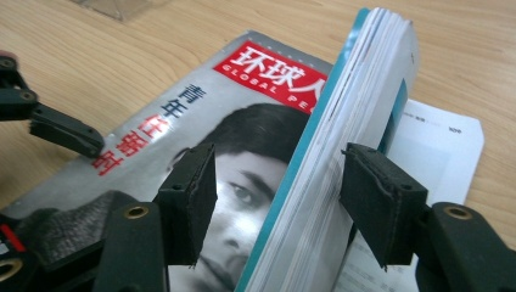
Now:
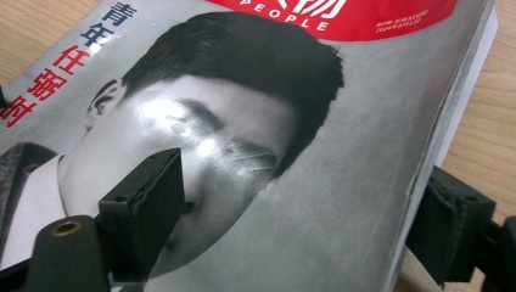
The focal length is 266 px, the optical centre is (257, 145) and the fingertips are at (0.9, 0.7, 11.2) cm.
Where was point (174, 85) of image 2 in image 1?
[237, 159]
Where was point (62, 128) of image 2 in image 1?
[146, 182]
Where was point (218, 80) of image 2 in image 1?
[271, 159]
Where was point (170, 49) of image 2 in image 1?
[234, 128]
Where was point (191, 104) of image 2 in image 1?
[250, 175]
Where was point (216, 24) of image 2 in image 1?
[270, 114]
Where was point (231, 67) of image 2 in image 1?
[281, 150]
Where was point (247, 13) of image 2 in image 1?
[293, 108]
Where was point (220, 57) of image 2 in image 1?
[273, 141]
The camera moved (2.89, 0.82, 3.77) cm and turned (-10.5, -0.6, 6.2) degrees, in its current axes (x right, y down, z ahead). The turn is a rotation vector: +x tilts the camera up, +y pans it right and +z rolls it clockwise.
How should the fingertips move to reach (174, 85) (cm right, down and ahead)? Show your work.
In image 1: (237, 159)
Lens distortion: small
Without the rotation = (237, 159) rotated by (10.5, 0.6, -6.2) degrees = (239, 112)
Disparity in x = 239 - 174 = 65 px
Pixels from centre = 239 - 257 = -18 px
Depth = (focal length × move right - pixels from centre × move ahead) / disparity = (266 × 2.89 - (-18) × 3.77) / 65 = (768.74 - (-67.86)) / 65 = 836.6 / 65 = 12.9 cm
Right of the camera = (x - centre x) × depth / focal length = (174 - 257) × 12.9 / 266 = -4.0 cm
Down from the camera = (y - centre y) × depth / focal length = (85 - 145) × 12.9 / 266 = -2.9 cm
From the fingertips = (right, down, depth) - fingertips = (-4.0, -2.9, 12.9) - (0.9, 0.7, 11.2) = (-4.9, -3.6, 1.7) cm
Between the fingers? no
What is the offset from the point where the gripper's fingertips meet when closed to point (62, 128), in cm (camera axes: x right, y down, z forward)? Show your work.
In image 1: (146, 182)
Lens distortion: small
Without the rotation = (146, 182) rotated by (10.5, 0.6, -6.2) degrees = (153, 144)
Disparity in x = 153 - 62 = 91 px
Pixels from centre = 153 - 257 = -104 px
Depth = (focal length × move right - pixels from centre × move ahead) / disparity = (266 × 2.89 - (-104) × 3.77) / 91 = (768.74 - (-392.08)) / 91 = 1160.82 / 91 = 12.8 cm
Right of the camera = (x - centre x) × depth / focal length = (62 - 257) × 12.8 / 266 = -9.4 cm
Down from the camera = (y - centre y) × depth / focal length = (128 - 145) × 12.8 / 266 = -0.8 cm
From the fingertips = (right, down, depth) - fingertips = (-9.4, -0.8, 12.8) - (0.9, 0.7, 11.2) = (-10.3, -1.5, 1.6) cm
Between the fingers? no
